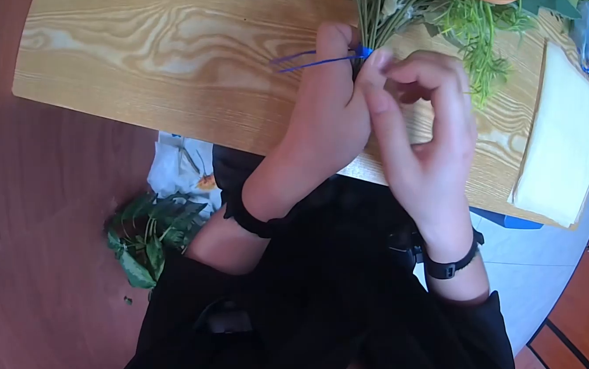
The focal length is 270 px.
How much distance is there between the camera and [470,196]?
0.32 meters

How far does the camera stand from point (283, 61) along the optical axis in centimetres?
23.1

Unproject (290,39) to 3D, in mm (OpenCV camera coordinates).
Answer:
(-7, -154, 260)

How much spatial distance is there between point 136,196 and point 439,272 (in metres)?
1.04

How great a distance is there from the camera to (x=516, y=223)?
0.65 m

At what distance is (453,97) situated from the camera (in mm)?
143

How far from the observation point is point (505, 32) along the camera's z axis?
9.56 inches

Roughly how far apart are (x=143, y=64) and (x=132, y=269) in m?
0.78

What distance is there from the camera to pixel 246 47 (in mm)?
263

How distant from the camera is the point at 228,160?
0.49 metres

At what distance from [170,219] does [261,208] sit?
800 millimetres

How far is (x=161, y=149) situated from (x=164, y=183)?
0.441 feet

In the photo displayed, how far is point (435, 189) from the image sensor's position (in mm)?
179

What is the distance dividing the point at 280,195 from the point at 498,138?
30.5 cm

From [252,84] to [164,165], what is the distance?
80.3 cm

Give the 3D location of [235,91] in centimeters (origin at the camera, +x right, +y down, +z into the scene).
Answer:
(-6.5, -9.9, 27.7)

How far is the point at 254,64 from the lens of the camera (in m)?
0.27

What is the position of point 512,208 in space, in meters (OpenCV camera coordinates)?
(0.340, 0.043, 0.324)
